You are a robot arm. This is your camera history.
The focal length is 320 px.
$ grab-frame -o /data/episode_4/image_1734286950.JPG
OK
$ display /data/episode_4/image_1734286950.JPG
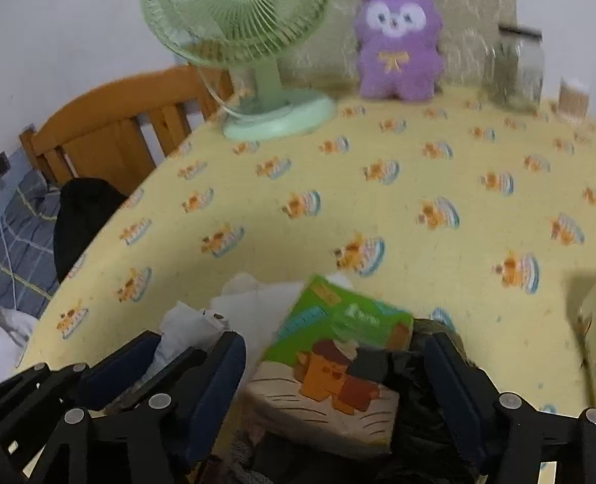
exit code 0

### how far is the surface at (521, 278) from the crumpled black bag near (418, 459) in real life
15.7 cm.

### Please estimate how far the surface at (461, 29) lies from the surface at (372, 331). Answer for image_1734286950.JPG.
55.7 cm.

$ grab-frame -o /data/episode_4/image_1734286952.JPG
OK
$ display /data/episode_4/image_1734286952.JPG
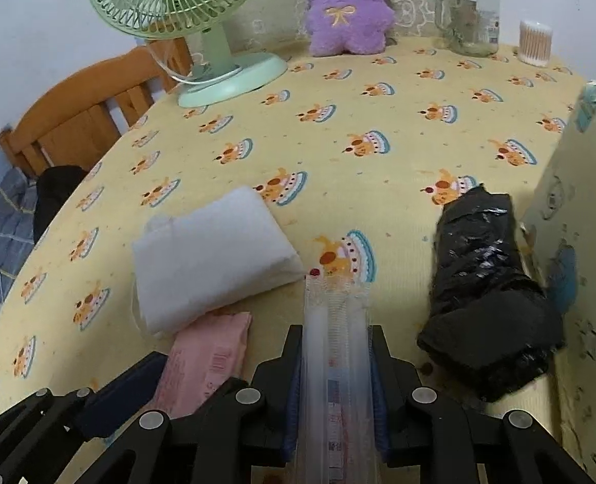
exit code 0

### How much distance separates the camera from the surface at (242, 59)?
44.6 cm.

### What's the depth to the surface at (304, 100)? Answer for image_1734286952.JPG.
32.2 cm.

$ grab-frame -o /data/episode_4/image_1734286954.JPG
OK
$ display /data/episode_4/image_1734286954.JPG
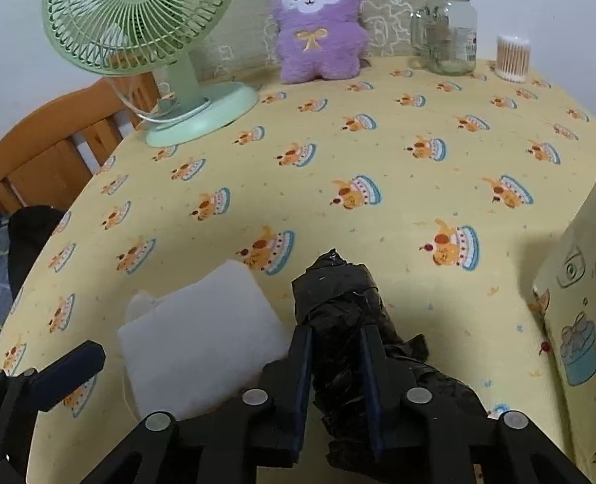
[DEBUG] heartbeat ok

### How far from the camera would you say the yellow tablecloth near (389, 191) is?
22.2 cm.

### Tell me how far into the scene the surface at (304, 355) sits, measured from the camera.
10.0 cm.

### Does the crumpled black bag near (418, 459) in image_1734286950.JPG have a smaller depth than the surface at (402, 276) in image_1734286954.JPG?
Yes.

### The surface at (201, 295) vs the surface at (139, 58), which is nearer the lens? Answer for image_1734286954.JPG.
The surface at (201, 295).

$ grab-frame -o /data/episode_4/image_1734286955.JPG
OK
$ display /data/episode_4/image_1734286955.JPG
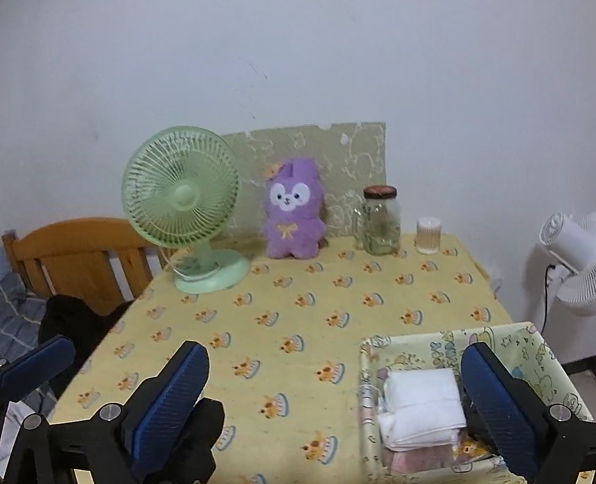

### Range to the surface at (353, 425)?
30.6 cm.

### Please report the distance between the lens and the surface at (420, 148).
68.3 cm.

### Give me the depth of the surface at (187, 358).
9.6 cm.

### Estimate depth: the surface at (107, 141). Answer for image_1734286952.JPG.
74.6 cm.

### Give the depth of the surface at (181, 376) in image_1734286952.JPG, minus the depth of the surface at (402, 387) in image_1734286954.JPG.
5.0 cm.

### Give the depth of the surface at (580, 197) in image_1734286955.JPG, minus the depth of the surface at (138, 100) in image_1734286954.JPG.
10.4 cm.

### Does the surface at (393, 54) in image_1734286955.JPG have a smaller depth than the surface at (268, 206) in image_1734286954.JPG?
No.

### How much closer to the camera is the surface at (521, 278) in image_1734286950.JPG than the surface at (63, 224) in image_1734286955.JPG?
68.0 cm.

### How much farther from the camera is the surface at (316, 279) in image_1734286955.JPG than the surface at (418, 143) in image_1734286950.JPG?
28.4 cm.

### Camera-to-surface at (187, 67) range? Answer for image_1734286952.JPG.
57.1 cm.

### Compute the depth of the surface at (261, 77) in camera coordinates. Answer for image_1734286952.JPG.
39.5 cm.

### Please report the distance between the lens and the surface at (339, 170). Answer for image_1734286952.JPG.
22.1 cm.

